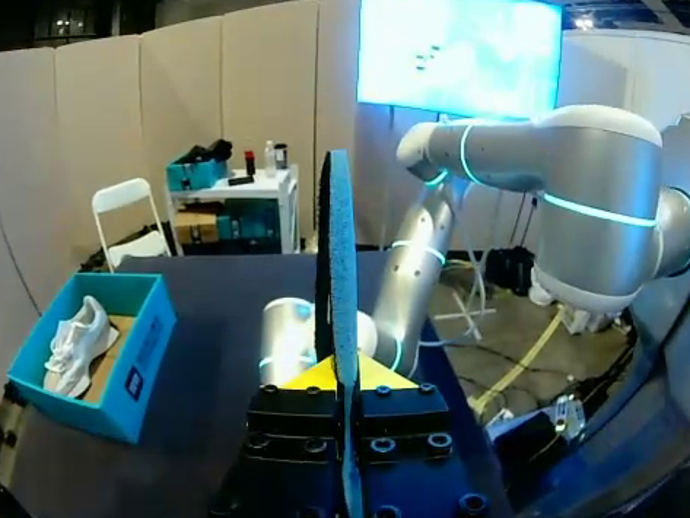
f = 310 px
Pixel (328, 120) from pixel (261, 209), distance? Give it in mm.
745

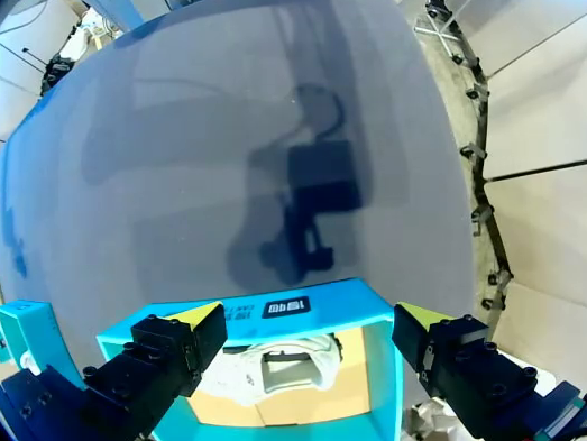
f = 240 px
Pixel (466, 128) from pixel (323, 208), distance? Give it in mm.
1386

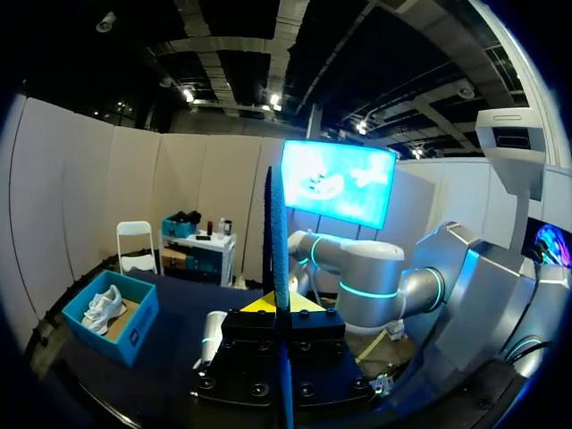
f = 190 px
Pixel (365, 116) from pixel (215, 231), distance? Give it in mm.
5693

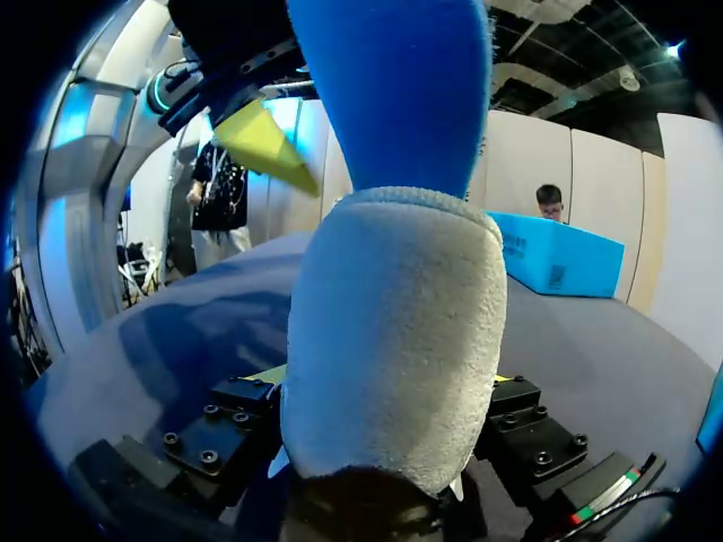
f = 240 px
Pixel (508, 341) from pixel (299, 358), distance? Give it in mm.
238

